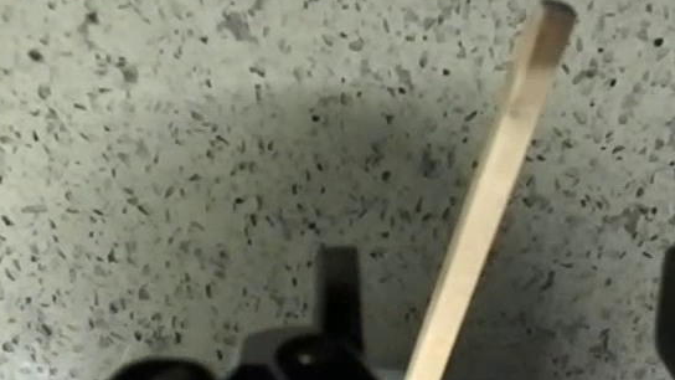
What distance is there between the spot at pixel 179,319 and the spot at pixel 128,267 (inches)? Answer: Roughly 0.9 inches
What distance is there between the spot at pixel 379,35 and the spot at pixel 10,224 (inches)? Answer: Roughly 4.7 inches
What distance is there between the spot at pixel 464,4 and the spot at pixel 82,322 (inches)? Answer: Roughly 5.8 inches
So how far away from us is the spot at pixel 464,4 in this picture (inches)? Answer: Roughly 10.4 inches
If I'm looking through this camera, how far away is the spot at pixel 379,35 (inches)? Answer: Roughly 10.4 inches
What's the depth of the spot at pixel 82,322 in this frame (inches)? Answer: Roughly 10.9 inches
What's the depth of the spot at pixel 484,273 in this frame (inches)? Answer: Roughly 11.3 inches
